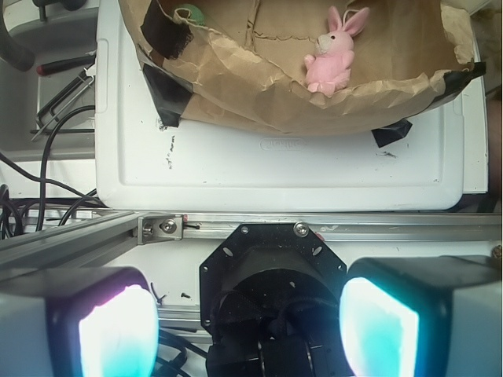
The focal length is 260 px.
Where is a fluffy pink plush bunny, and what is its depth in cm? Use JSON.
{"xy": [328, 71], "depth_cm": 25.1}
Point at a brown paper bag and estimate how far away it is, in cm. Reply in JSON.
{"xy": [428, 46], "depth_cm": 23.9}
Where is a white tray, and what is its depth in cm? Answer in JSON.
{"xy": [194, 166], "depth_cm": 27.7}
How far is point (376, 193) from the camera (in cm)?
27.2
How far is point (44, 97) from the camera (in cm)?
29.0
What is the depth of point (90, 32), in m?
0.290
